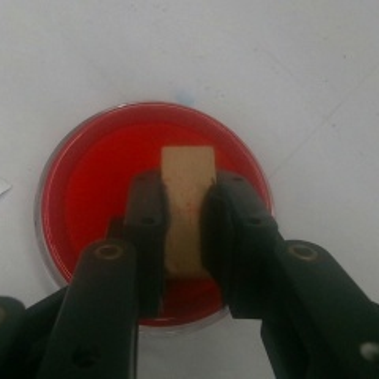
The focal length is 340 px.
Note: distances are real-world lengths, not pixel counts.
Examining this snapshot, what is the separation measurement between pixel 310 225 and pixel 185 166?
0.068 m

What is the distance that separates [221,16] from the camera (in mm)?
164

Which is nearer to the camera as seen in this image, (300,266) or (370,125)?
(300,266)

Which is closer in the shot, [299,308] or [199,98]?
[299,308]

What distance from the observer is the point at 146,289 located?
0.248 feet

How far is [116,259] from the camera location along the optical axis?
0.068 m

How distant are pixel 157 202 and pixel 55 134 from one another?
0.067 metres

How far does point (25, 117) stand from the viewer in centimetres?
12.7

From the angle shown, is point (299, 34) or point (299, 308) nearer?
point (299, 308)

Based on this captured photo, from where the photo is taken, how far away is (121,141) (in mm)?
119

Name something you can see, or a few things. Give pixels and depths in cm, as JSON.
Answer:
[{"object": "small tan wooden stamp block", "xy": [187, 196], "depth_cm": 9.3}]

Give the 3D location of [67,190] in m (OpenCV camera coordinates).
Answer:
(-0.040, 0.000, 0.108)

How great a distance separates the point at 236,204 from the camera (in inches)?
3.26

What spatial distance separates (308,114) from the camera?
15.5cm

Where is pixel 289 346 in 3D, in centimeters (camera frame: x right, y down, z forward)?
(1.8, 2.9, 6.5)

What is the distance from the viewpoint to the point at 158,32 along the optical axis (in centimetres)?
15.3

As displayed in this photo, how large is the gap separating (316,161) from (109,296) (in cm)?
11.6

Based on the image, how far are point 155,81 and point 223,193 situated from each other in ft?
0.252
